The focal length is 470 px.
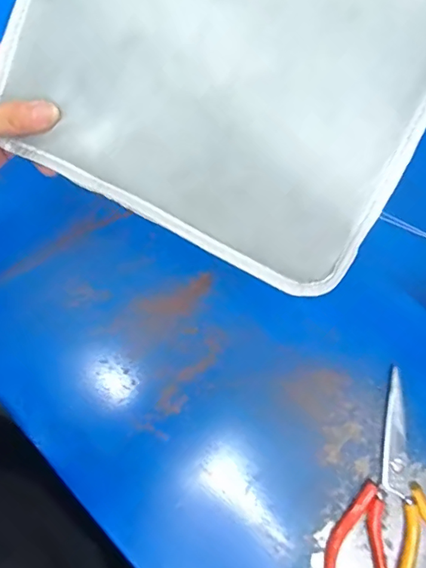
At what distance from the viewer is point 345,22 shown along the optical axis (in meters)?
0.287

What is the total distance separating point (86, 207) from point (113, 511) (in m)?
0.263

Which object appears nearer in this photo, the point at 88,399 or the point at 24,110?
the point at 24,110

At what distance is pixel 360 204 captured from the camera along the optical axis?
314 mm

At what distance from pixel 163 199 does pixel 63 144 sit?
85mm

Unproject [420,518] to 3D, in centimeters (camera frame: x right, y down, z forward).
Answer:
(16.4, 18.4, 38.7)

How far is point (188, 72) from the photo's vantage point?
0.306 m

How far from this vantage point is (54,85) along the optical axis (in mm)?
328

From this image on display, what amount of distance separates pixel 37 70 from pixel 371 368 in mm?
359

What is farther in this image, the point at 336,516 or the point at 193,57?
the point at 336,516

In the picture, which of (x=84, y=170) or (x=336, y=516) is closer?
(x=84, y=170)

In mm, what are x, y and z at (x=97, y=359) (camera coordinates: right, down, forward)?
(-102, 66, 422)

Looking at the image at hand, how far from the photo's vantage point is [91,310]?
1.391 ft

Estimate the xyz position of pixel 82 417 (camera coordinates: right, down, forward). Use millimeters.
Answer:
(-112, 113, 416)

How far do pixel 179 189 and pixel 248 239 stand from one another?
0.060m

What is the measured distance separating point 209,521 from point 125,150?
30.2cm

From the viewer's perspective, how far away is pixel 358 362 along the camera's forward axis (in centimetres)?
41.2

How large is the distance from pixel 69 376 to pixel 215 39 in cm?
29.8

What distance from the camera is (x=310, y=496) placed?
402 millimetres

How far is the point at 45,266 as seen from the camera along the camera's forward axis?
1.407 ft

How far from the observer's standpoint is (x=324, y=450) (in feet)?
1.336
